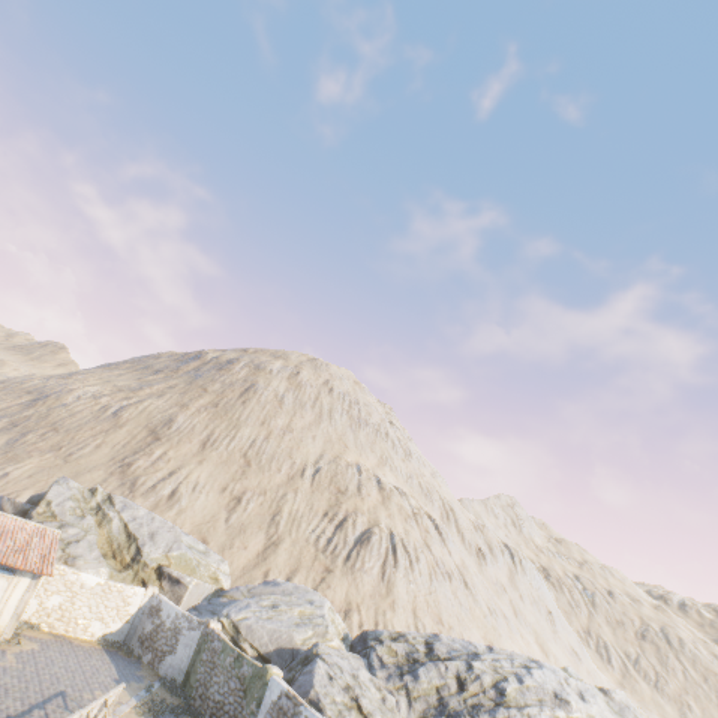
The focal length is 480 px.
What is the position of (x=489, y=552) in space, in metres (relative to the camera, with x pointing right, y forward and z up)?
(21.51, 80.38, -32.77)

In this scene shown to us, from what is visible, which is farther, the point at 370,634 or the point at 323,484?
the point at 323,484

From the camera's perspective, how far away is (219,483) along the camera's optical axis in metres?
58.5

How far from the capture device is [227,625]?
24329mm

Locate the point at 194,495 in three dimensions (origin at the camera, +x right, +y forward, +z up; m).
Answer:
(-19.24, 54.35, -16.21)

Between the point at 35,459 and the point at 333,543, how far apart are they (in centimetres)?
3625

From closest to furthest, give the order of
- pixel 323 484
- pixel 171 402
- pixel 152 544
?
pixel 152 544
pixel 323 484
pixel 171 402

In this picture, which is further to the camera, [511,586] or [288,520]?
[511,586]

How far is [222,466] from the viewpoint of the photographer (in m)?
61.8

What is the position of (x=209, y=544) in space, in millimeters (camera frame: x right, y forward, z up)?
(-15418, 47846, -19343)

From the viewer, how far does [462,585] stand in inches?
2354

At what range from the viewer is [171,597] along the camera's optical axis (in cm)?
2769

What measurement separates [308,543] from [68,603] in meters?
31.1

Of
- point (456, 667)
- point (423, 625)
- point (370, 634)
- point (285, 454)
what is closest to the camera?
point (456, 667)

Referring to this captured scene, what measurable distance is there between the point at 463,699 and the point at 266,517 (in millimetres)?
37525

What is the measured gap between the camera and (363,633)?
26.9m

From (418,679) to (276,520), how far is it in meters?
35.1

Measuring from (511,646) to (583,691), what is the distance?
35604 millimetres

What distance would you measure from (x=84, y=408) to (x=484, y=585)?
204ft

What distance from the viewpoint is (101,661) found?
21970 millimetres

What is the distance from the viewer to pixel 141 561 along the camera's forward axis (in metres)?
28.8

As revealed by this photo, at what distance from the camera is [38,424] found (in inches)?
2460

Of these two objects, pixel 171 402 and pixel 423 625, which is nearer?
pixel 423 625
